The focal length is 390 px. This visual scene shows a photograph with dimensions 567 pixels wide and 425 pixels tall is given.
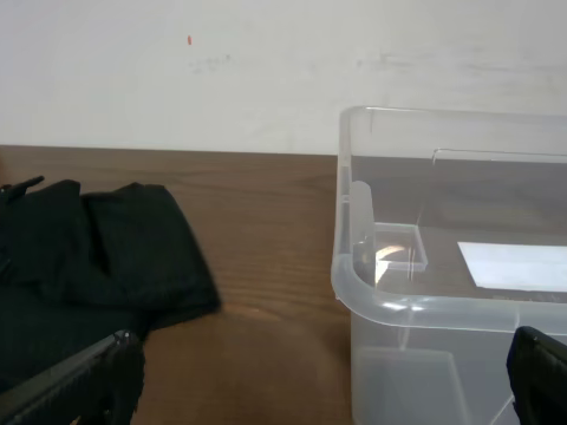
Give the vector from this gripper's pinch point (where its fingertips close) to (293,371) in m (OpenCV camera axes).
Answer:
(0.000, 0.081, 0.182)

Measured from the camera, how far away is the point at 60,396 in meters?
0.073

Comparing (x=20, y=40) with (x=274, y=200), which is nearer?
(x=274, y=200)

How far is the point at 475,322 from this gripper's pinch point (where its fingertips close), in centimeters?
8.6

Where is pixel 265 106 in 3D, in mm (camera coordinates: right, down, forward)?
(-27, -162, 593)

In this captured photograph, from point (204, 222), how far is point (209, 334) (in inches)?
6.62

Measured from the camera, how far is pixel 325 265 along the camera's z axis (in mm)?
378

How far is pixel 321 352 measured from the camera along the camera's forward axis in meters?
0.289

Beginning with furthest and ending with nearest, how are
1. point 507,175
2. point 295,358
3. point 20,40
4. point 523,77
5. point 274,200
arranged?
point 20,40, point 523,77, point 274,200, point 507,175, point 295,358

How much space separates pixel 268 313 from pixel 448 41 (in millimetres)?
448

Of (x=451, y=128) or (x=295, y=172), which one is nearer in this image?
(x=451, y=128)

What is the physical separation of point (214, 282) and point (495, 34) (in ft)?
1.626

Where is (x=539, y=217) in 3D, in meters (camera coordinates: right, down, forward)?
(0.277, 0.006, 0.390)

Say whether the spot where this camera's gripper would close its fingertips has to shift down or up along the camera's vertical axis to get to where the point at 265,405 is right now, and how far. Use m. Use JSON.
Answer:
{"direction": "down", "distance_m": 0.094}

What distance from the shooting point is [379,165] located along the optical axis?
15.39 inches

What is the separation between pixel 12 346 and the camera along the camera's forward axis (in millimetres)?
258

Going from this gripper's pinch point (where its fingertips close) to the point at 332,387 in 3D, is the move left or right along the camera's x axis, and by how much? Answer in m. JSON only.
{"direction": "right", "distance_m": 0.027}

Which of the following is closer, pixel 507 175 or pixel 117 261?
pixel 117 261

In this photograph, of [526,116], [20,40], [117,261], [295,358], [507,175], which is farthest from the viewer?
[20,40]

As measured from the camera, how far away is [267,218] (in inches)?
17.81

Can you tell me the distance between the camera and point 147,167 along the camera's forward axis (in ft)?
1.914

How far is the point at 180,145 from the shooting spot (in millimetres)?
641

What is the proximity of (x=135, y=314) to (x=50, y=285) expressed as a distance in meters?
0.059

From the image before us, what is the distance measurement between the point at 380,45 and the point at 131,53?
359mm

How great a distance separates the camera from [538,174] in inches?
14.56

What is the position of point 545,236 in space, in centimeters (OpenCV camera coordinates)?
(28.5, 2.7, 39.2)

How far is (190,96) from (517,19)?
18.85 inches
